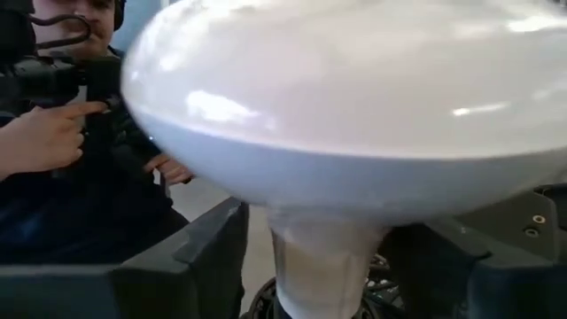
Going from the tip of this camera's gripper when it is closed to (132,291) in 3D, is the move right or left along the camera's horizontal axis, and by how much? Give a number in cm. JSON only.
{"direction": "left", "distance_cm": 3.2}

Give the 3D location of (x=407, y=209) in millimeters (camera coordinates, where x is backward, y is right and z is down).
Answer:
(-60, 27, 11)

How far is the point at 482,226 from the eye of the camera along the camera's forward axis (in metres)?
0.169

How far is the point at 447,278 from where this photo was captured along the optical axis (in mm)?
64

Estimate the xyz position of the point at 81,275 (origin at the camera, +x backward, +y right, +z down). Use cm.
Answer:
(-3.4, -2.4, 1.4)

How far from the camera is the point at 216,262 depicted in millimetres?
73

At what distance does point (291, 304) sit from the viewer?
0.094 m

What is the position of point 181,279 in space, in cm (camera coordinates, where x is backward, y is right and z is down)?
(-5.4, -1.9, 2.3)

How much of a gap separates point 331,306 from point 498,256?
52 millimetres

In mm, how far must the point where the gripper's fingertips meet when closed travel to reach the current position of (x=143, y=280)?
74

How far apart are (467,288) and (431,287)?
0.013 meters

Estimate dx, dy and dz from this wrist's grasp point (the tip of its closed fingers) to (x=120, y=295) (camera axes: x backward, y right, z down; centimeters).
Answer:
(7.2, -3.2, -0.1)

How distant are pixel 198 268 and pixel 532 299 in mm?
60

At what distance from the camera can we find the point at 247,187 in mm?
62

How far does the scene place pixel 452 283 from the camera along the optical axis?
6.2 cm

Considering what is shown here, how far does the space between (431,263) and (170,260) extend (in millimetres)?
61

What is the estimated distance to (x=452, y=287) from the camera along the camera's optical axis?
0.062 m

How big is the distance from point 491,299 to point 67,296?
6.8 centimetres

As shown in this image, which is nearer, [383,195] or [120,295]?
[120,295]

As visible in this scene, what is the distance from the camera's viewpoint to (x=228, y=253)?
0.082m

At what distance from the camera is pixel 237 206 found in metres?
0.092
